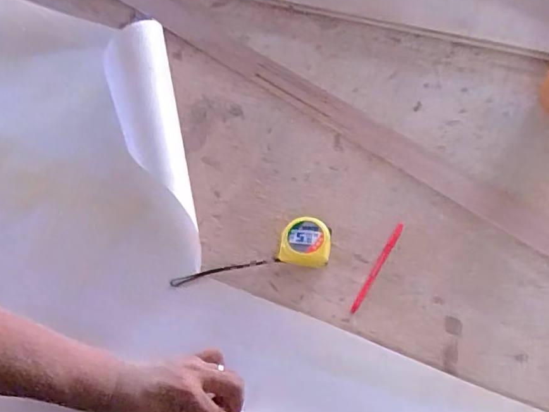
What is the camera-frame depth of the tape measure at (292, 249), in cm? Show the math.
Opposite edges: (170, 281), (329, 259)
Real size across the view ≈ 21.5 cm
Size in the image = sqrt((329 - 170)^2 + (281 - 259)^2) = 161 px
Focal length ≈ 470 px
Depth = focal length * real size / size in the image = 470 * 21.5 / 161 = 62.8 cm
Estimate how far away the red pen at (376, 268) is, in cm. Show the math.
Opposite edges: (402, 223), (350, 314)
Real size across the view ≈ 13.9 cm
Size in the image = sqrt((402 - 350)^2 + (314 - 223)^2) = 105 px
Depth = focal length * real size / size in the image = 470 * 13.9 / 105 = 62.2 cm
